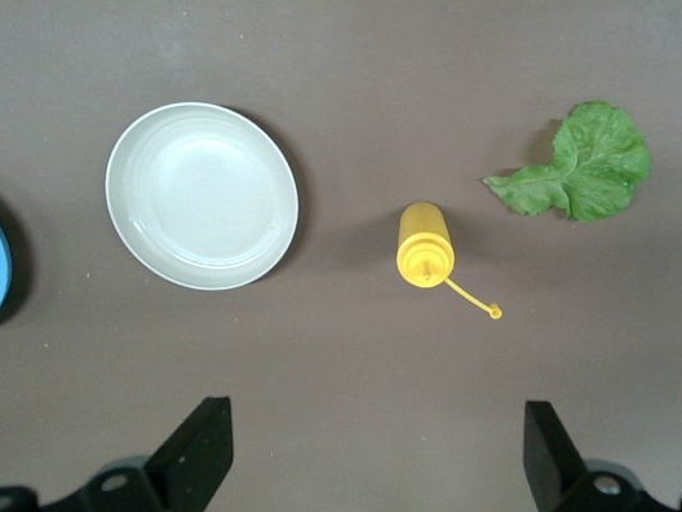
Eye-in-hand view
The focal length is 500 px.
Seen from the camera, does reaching the leaf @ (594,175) from its right put the hand between the yellow squeeze bottle @ (425,246) and the leaf?
no
After rotating the photo 90 degrees counterclockwise, is the yellow squeeze bottle @ (425,246) lower or higher than the leaf?
lower
